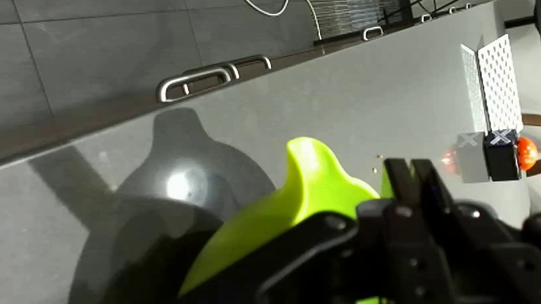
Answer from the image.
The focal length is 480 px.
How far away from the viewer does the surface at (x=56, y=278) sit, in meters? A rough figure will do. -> Measured from the camera, the surface at (x=56, y=278) is 0.22 m away.
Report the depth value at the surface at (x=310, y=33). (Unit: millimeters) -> The depth of the surface at (x=310, y=33) is 2393 mm.
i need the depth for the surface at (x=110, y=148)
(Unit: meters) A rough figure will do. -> The camera is separated from the surface at (x=110, y=148) by 0.25 m.
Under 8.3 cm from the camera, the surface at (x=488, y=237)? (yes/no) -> No.
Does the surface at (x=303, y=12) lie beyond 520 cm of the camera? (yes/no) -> No.
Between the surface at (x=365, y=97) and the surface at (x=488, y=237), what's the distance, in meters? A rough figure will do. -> The straight-line distance between the surface at (x=365, y=97) and the surface at (x=488, y=237) is 0.44 m.
